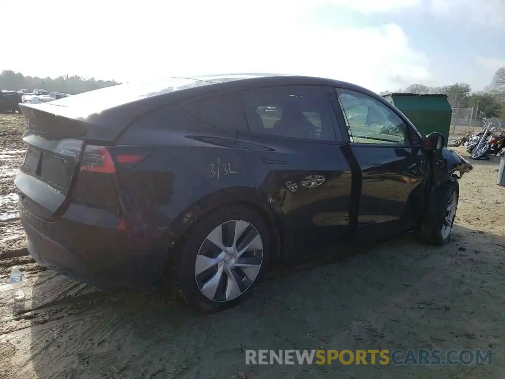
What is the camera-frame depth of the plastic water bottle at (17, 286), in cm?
317.2
